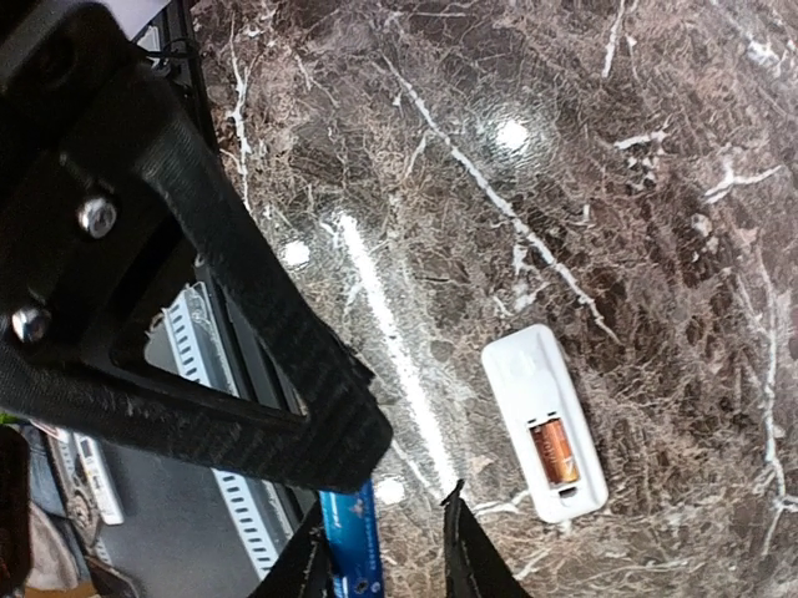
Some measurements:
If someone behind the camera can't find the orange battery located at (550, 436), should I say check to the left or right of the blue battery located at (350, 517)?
right
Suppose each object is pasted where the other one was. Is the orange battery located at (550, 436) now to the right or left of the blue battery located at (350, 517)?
left
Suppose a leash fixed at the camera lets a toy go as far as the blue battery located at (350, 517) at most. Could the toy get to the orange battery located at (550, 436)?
no
